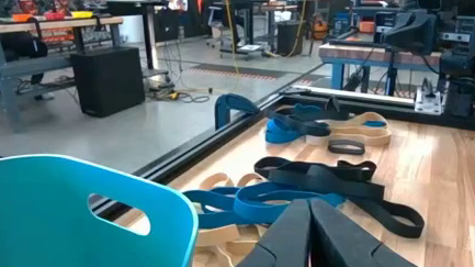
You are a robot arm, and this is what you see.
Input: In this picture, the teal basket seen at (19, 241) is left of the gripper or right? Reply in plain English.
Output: The teal basket? left.
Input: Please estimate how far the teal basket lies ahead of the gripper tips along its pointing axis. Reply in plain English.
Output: Approx. 13.0 centimetres.
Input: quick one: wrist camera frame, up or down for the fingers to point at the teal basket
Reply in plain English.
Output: Down from the camera's view.
